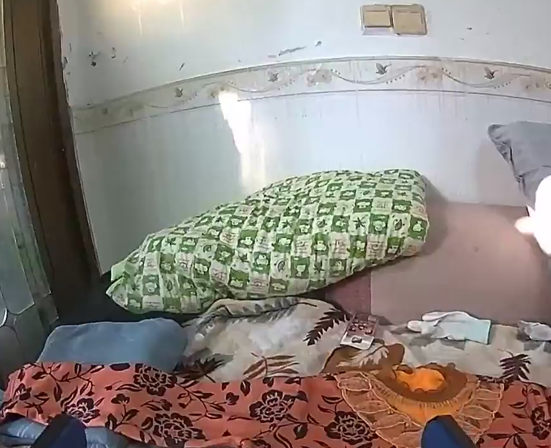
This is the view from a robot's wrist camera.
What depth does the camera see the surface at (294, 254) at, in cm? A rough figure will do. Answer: Close to 76 centimeters.
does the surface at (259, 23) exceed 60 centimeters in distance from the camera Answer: Yes
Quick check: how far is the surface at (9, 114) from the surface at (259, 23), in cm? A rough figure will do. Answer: Roughly 77 centimeters in a straight line.
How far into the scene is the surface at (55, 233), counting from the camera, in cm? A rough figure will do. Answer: That's 115 centimeters.
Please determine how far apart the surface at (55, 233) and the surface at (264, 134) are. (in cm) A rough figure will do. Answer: ~73 centimeters
